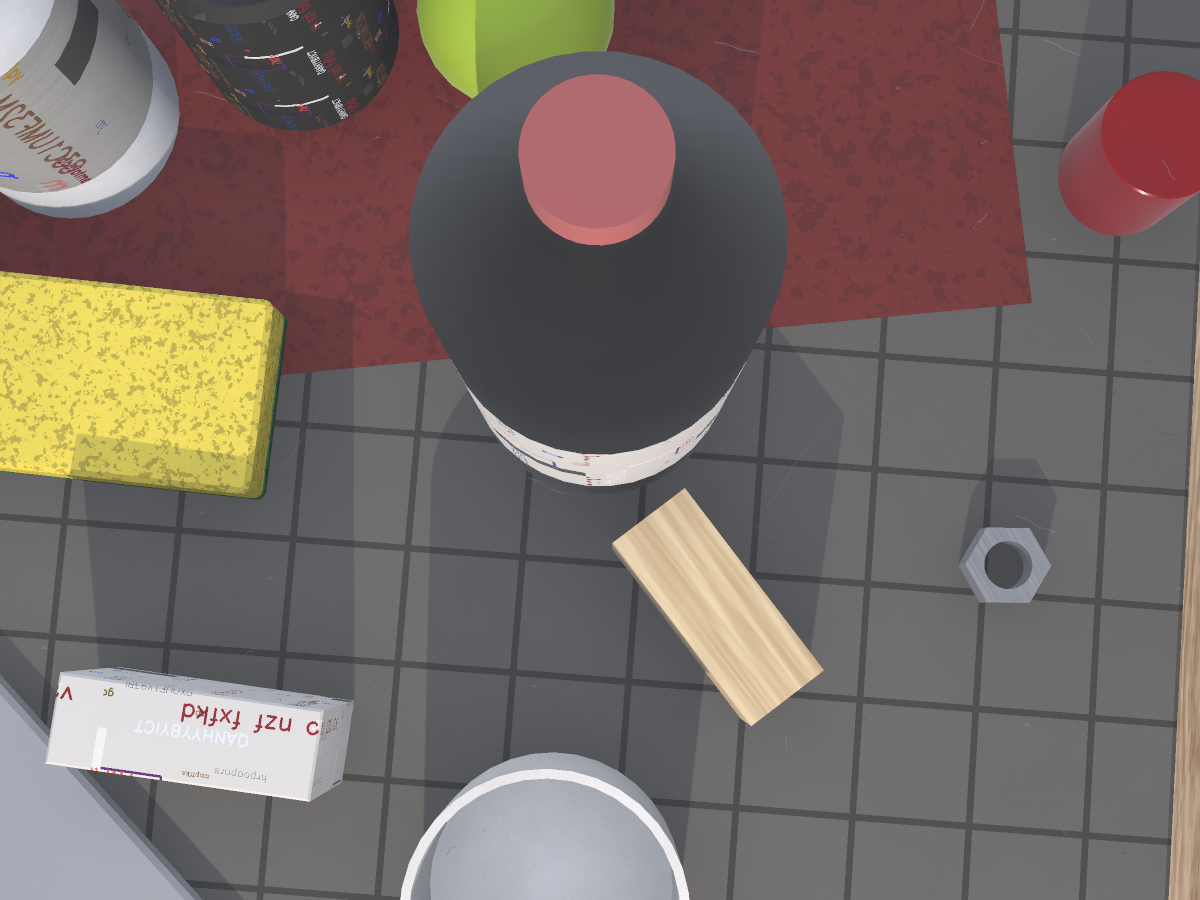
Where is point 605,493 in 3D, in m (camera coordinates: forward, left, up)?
(0.661, -0.002, -0.015)

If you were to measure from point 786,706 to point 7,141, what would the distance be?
31.8 cm

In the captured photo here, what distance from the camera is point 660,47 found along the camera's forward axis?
679 mm

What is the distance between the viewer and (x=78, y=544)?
663 mm

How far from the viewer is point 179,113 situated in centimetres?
67.7

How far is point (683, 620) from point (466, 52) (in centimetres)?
20.1

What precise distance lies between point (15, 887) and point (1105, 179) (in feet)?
1.436

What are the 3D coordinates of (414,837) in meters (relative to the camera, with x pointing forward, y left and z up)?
(0.653, 0.064, -0.135)

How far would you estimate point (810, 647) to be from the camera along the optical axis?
65.9 cm

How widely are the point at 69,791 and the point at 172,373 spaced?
147 millimetres

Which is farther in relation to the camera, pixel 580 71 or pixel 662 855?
pixel 662 855

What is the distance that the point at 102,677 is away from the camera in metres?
0.590

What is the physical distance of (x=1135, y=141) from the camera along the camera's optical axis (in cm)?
61.5

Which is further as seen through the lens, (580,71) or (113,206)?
(113,206)

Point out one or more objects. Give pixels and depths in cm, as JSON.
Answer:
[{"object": "bottle", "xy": [598, 262], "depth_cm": 38.3}, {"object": "nut", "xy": [1029, 558], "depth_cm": 65.1}]

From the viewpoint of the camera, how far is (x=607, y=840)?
649 mm

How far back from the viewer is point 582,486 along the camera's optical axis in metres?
0.633

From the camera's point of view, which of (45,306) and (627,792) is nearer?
(627,792)
